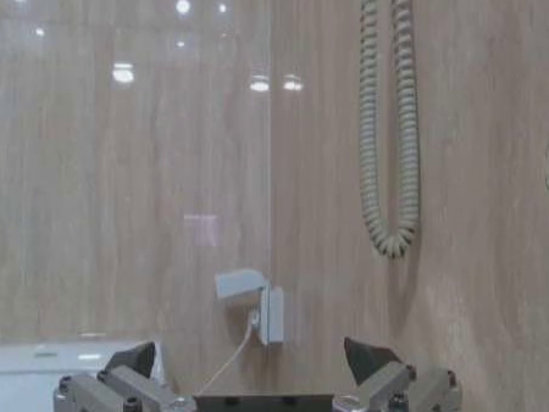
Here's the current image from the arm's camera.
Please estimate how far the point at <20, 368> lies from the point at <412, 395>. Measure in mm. about 646mm
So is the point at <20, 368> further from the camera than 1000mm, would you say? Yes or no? no
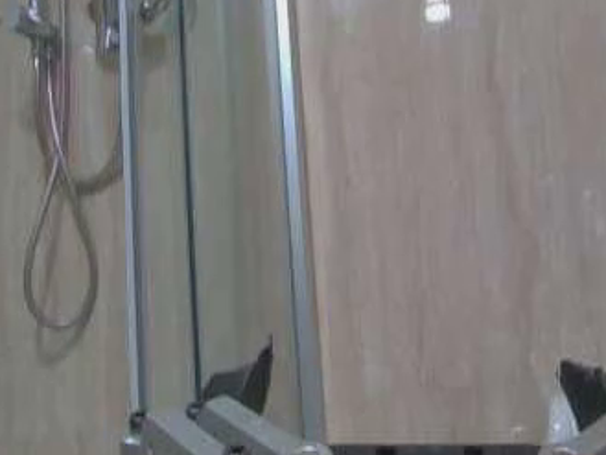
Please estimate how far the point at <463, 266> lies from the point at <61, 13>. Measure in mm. about 761mm
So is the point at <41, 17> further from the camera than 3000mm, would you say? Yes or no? no
